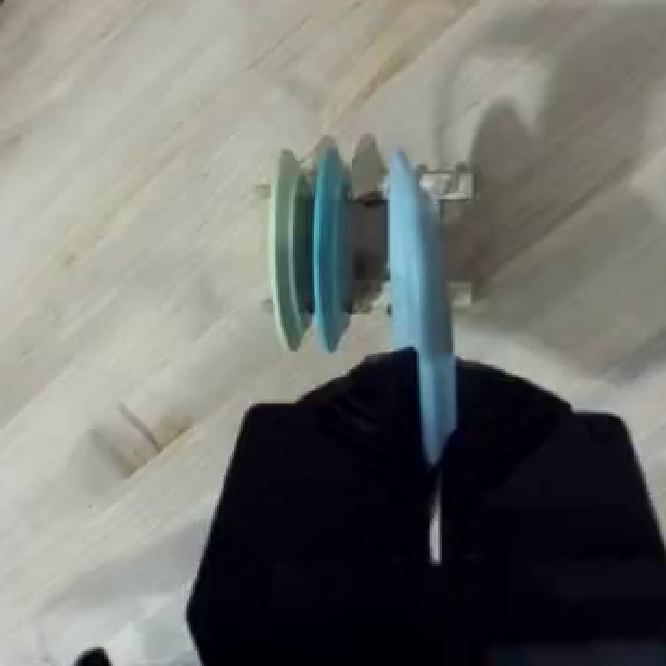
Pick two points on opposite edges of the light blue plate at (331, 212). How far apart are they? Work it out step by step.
Physical size ~ 10.9 cm
Edges: (332, 145), (332, 351)
Apparent size = 351 - 145 = 206 px
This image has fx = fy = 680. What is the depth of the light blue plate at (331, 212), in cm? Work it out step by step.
Depth = focal length * physical size / apparent size = 680 * 10.9 / 206 = 36.0 cm
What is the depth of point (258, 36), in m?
0.430
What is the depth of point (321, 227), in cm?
33.4
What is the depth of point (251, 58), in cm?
43.4
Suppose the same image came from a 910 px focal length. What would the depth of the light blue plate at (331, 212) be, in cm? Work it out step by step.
Depth = focal length * physical size / apparent size = 910 * 10.9 / 206 = 48.2 cm
